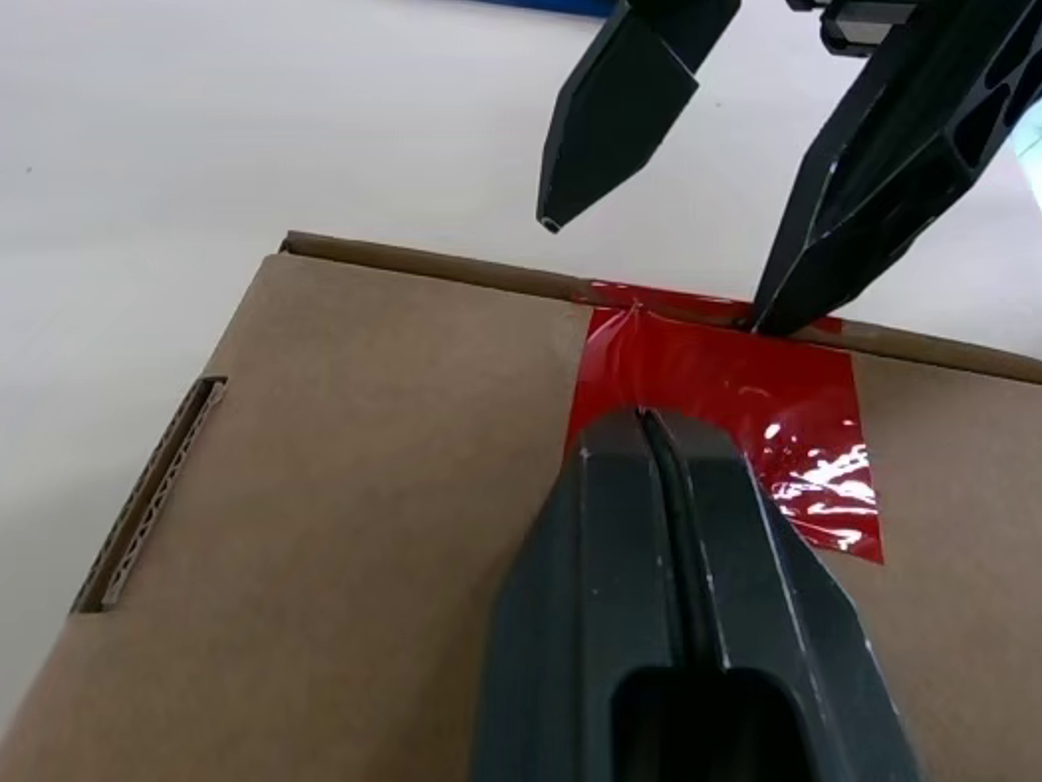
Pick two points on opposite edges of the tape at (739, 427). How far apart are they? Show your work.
Real size ~ 4.4 cm
Opposite edges: (576, 386), (866, 459)
Size in the image = sqrt((866 - 576)**2 + (459 - 386)**2) = 299 px
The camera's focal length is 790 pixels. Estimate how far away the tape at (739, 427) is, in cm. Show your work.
Depth = focal length * real size / size in the image = 790 * 4.4 / 299 = 11.6 cm
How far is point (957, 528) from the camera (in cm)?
10.8
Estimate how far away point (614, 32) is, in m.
0.17
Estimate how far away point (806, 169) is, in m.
0.13
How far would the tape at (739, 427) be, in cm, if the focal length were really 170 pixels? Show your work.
Depth = focal length * real size / size in the image = 170 * 4.4 / 299 = 2.5 cm
